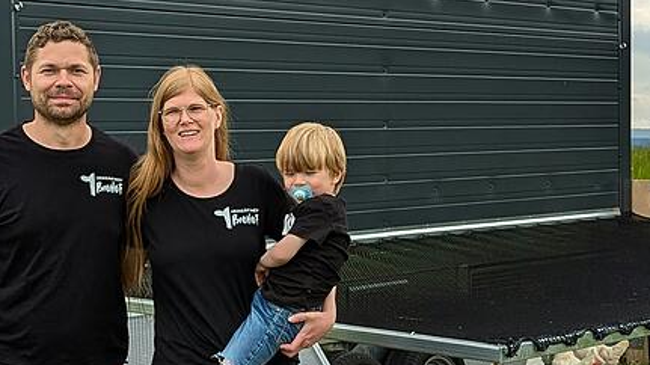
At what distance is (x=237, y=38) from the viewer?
18.8 feet

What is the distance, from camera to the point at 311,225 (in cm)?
310

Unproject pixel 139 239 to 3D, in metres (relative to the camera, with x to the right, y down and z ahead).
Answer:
(-0.46, 0.14, 3.04)

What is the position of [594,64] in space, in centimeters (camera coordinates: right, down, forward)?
(180, -79, 831)

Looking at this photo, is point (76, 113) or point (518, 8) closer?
point (76, 113)

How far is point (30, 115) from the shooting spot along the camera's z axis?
187 inches

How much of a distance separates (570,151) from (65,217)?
5648 millimetres

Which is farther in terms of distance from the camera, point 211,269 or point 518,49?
point 518,49

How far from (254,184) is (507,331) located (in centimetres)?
151

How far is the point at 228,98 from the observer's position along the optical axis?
571 cm

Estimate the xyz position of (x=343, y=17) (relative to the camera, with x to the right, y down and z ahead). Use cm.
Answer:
(9, -85, 631)

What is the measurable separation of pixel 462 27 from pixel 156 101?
432 cm

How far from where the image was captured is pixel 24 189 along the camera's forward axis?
2.86m

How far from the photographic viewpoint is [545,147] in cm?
784

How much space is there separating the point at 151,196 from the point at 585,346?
194cm

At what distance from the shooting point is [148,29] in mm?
5264

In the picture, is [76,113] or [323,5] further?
[323,5]

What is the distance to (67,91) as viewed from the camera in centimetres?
290

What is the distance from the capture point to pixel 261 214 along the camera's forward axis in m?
3.09

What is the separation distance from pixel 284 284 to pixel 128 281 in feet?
1.29

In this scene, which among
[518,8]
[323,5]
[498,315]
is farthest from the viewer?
[518,8]

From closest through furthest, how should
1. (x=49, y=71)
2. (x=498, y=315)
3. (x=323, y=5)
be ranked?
(x=49, y=71) < (x=498, y=315) < (x=323, y=5)

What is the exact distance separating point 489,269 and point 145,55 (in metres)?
1.99
